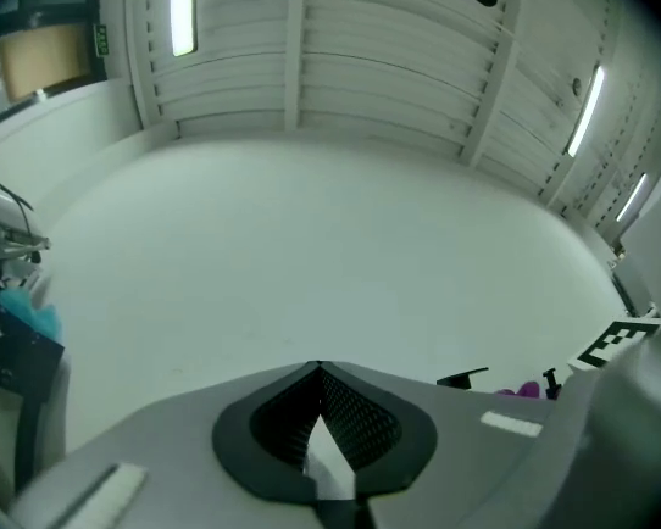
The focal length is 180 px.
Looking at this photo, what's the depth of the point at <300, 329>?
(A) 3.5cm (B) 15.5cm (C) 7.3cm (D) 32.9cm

(D)

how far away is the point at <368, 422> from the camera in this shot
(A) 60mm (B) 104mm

(A)

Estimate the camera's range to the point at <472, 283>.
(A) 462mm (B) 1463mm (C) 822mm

(A)

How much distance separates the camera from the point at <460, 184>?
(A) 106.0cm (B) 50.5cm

(A)

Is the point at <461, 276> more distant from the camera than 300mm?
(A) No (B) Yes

(B)

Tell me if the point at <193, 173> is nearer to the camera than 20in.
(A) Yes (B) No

(B)

